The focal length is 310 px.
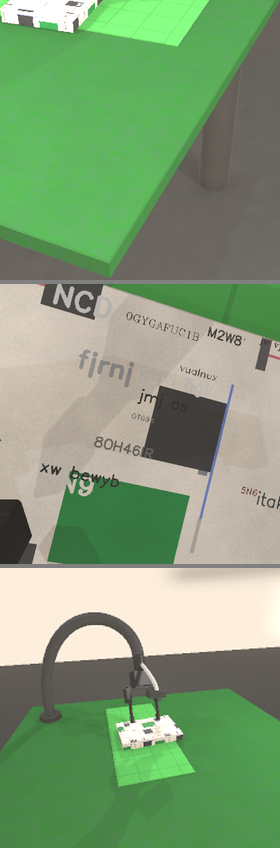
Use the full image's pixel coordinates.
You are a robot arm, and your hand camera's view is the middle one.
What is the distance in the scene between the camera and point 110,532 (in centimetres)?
12.5

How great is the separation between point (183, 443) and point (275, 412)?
4.3 cm

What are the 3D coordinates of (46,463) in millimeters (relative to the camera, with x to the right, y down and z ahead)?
(-35, 15, 123)

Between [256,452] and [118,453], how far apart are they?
0.192 feet

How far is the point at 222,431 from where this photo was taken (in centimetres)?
12.7

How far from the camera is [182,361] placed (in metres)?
0.126

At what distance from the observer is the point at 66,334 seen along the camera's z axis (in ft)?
0.401

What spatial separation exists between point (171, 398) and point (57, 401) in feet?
0.145

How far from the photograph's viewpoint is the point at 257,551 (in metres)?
0.130

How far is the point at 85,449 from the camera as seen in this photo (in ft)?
0.405

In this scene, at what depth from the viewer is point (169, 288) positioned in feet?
0.499

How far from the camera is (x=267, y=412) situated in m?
0.129

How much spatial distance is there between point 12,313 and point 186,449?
8.4 cm

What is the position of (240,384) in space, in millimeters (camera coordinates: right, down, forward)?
(43, -17, 127)
